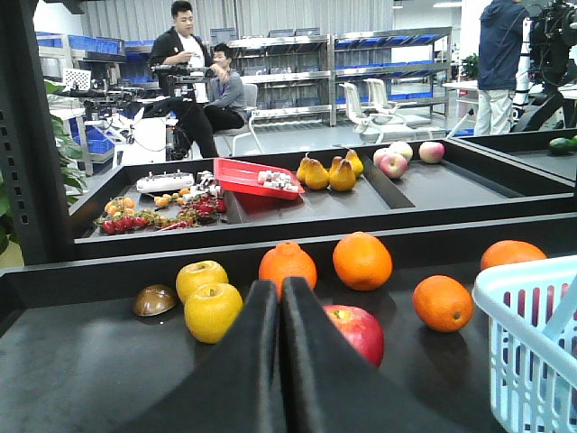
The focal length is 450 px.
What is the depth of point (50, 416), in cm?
51.1
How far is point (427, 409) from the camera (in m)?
0.07
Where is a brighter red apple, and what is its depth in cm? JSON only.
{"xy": [358, 332], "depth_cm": 50.3}
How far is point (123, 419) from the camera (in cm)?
50.1
